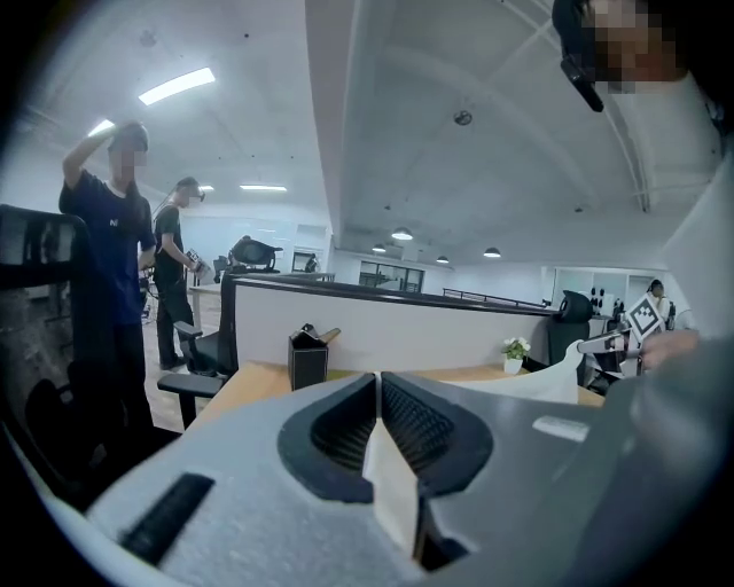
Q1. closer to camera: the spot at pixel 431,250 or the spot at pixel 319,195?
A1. The spot at pixel 319,195

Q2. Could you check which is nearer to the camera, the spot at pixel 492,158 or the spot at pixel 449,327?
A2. The spot at pixel 449,327

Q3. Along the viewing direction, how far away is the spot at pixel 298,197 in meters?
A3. ~4.39 m

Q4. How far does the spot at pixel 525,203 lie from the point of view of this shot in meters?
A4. ~3.25 m

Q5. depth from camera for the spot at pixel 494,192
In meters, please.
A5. ~3.26 m

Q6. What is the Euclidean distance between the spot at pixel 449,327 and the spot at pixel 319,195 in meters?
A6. ~5.15 m

